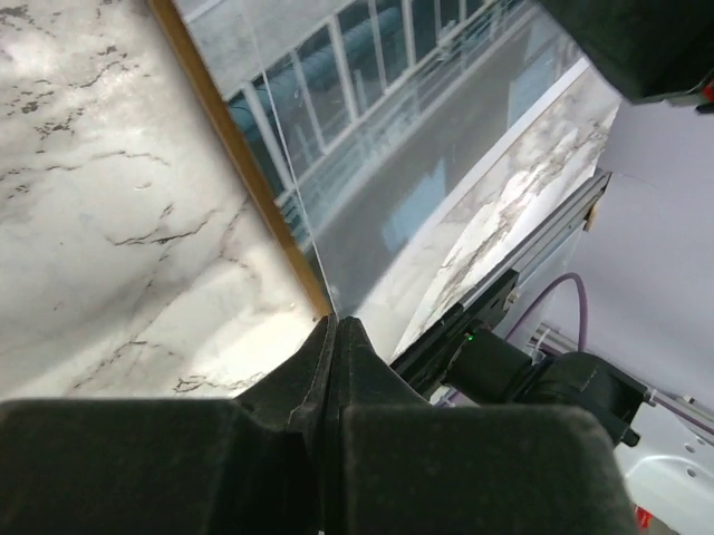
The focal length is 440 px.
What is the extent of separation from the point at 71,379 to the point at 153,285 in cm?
3.7

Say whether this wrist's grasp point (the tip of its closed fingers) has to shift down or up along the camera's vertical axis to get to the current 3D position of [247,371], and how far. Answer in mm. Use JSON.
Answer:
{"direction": "down", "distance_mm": 27}

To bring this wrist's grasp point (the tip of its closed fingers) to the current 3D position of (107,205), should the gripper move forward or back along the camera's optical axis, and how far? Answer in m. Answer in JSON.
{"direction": "back", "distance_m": 0.032}

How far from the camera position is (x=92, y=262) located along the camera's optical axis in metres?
0.121

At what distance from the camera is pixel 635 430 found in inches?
12.08

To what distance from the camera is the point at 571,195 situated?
0.485 metres

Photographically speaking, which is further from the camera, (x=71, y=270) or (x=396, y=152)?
(x=396, y=152)

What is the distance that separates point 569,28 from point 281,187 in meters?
0.165

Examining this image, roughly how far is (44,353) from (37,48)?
8.1 cm

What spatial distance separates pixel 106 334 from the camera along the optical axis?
13.6 centimetres

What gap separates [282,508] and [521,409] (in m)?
0.038

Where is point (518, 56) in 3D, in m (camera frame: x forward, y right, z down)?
(0.235, 0.086, -0.118)

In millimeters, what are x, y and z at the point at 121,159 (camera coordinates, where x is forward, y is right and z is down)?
(114, -63, -30)

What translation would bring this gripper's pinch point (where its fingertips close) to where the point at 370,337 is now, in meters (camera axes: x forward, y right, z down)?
(0.130, 0.013, 0.022)

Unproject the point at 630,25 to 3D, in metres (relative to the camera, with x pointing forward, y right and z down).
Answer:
(0.204, 0.128, -0.117)

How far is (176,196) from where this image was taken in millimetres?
131

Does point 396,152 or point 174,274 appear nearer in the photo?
point 174,274

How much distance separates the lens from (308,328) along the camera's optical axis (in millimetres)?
219

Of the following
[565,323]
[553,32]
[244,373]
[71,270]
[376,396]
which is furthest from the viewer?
[565,323]

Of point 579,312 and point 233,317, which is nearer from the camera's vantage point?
point 233,317

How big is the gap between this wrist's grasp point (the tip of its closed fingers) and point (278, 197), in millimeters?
53

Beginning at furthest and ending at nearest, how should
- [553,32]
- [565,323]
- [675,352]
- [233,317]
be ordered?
[565,323] > [675,352] > [553,32] > [233,317]

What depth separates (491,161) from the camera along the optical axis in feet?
0.922

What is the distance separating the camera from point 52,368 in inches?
5.05

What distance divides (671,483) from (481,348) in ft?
0.512

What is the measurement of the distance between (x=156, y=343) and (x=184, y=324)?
0.011 metres

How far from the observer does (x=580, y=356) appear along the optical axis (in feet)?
1.169
